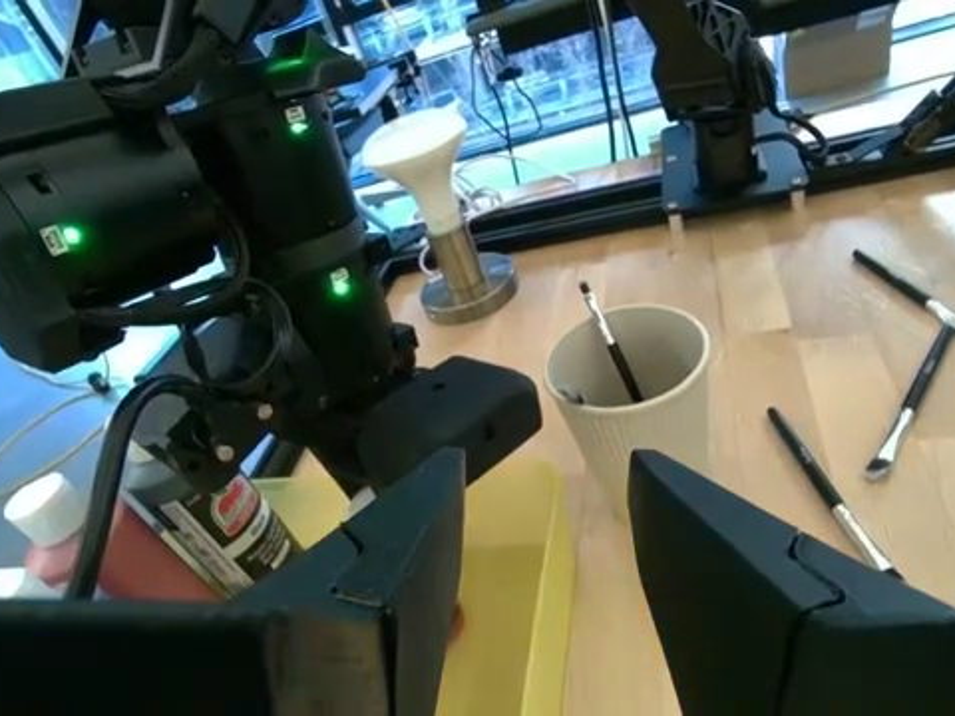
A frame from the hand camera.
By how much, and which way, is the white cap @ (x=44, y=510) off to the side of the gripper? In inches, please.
Left 8.2 inches.
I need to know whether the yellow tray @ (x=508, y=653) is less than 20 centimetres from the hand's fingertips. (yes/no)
No.
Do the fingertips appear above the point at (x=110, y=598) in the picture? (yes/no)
Yes.
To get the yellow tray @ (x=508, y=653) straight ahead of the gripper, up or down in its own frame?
Down.
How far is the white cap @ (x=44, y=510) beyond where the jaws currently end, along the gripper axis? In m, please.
0.148 metres.
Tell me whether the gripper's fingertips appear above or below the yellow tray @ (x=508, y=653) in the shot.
Above.
